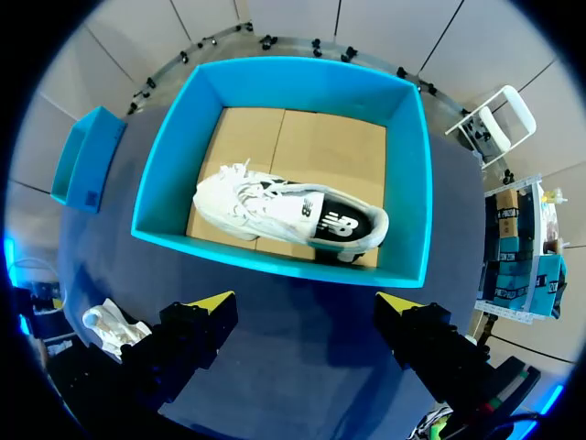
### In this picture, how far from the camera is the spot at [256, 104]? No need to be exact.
33 centimeters

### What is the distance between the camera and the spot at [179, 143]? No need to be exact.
24 centimeters

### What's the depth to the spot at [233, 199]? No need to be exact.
24 centimeters

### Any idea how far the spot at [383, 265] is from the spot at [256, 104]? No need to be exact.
39 centimeters

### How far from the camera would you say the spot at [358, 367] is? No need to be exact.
30 centimeters

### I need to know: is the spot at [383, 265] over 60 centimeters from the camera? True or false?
false

